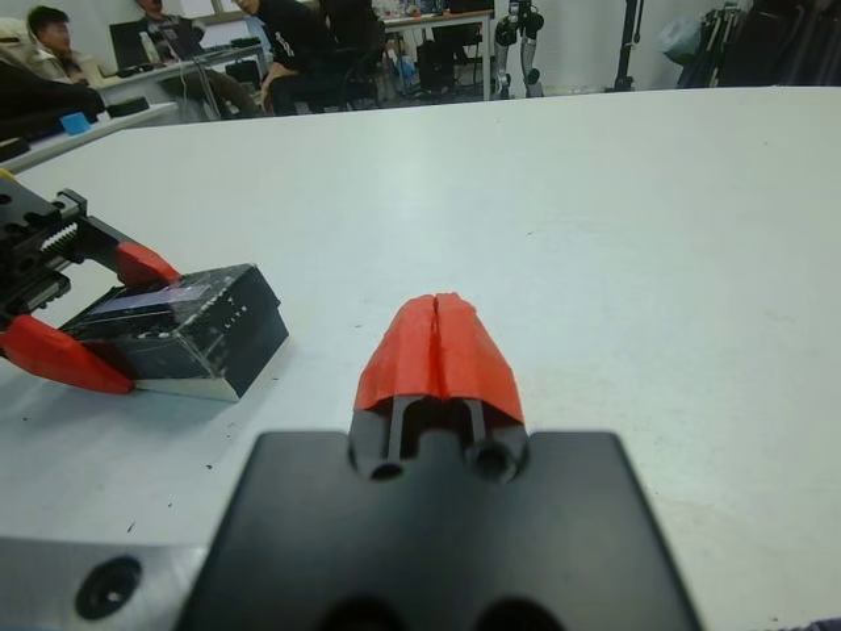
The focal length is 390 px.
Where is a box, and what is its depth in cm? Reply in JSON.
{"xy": [197, 335], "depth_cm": 15.7}
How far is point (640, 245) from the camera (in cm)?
23.4
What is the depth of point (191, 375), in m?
0.17
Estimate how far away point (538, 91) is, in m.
2.42
